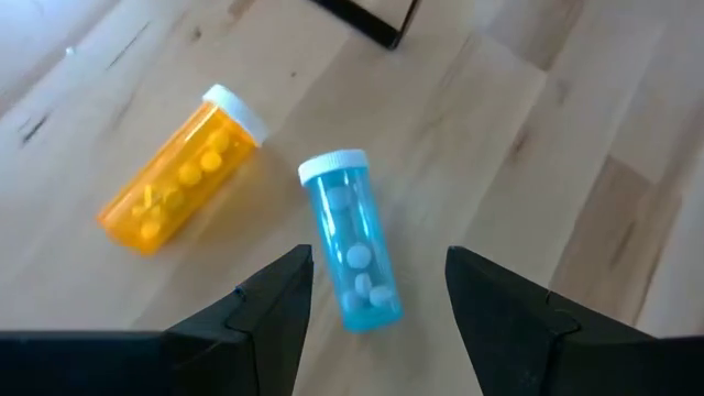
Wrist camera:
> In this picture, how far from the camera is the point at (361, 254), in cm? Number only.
12.9
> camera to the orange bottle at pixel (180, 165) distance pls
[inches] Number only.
5.0
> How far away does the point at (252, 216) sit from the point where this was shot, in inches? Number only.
5.5
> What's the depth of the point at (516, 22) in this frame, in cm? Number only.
17.5
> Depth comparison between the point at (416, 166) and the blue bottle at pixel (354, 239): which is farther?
point at (416, 166)
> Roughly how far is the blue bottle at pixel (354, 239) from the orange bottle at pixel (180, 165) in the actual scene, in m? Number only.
0.068
